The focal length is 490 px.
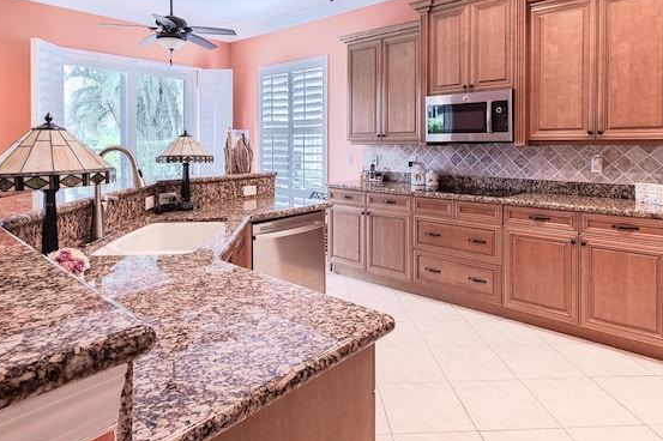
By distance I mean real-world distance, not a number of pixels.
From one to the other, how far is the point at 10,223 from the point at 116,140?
475cm

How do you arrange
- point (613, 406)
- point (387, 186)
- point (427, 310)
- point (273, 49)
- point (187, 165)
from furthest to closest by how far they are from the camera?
point (273, 49)
point (387, 186)
point (427, 310)
point (187, 165)
point (613, 406)

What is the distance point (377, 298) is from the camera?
421 cm

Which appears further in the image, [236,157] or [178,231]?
[236,157]

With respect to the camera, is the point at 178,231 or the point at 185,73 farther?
the point at 185,73

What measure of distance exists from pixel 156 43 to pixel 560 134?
4.77 meters

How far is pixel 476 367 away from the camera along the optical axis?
292cm

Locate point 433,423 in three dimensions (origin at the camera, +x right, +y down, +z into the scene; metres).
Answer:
(0.48, 0.96, 2.34)

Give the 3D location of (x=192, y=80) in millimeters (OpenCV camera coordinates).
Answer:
(-1853, -1860, 6465)

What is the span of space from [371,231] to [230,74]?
3254mm

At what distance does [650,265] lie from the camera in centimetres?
294

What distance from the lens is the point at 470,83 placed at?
390cm

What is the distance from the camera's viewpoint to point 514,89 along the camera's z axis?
143 inches

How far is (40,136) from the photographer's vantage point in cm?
135

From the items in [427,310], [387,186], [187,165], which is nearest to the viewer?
[187,165]

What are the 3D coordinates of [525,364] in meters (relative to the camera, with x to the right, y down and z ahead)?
(1.16, 0.87, 2.95)

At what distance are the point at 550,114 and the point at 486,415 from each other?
2223mm

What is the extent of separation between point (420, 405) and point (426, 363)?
49 cm

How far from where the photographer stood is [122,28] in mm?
5680

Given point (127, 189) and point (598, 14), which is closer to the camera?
point (127, 189)

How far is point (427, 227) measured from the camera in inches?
161

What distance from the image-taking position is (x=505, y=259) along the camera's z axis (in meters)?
3.62

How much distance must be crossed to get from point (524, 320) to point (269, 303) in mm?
2900
